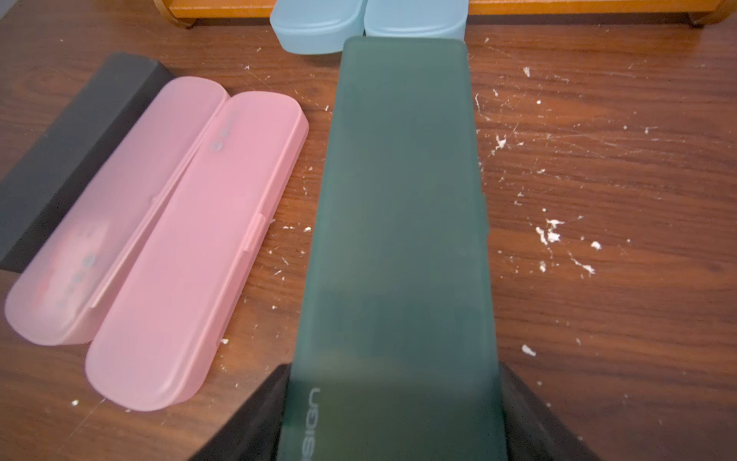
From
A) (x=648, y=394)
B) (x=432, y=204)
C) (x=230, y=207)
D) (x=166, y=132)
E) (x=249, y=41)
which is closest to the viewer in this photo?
(x=432, y=204)

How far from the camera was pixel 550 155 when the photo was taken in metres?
0.185

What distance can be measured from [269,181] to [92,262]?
5.62 inches

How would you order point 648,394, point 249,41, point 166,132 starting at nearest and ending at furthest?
point 648,394 → point 166,132 → point 249,41

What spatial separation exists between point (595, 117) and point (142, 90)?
394 mm

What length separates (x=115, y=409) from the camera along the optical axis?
169mm

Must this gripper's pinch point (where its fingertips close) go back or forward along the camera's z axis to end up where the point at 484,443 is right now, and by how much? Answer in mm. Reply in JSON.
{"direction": "back", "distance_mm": 25}

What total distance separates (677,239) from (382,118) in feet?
0.611

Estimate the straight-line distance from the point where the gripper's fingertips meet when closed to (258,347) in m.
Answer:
0.111

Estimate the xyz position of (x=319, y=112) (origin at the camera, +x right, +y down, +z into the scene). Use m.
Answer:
(-0.054, -0.103, 0.238)

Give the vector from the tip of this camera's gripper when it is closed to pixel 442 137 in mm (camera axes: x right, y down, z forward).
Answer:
(29, -92, 27)

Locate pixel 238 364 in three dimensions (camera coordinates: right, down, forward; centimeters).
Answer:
(-9.1, 8.0, 16.7)

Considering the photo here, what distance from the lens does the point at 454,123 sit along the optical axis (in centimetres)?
12.5

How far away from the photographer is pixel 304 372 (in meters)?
0.079

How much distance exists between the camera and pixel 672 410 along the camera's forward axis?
0.127 meters

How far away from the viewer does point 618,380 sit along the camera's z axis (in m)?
0.134

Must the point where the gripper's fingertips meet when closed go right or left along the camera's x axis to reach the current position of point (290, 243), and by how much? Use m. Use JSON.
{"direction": "left", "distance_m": 0.067}

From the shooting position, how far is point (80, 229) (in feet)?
0.671

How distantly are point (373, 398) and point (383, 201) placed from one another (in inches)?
2.63

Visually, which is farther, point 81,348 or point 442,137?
point 81,348

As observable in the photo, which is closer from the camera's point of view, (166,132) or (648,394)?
(648,394)

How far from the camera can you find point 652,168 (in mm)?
170

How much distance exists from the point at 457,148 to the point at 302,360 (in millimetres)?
102

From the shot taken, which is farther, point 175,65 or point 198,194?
point 175,65

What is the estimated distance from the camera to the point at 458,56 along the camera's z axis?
0.468ft

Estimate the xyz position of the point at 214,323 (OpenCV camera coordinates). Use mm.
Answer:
(-104, 54, 162)

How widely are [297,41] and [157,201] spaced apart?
16.7 cm
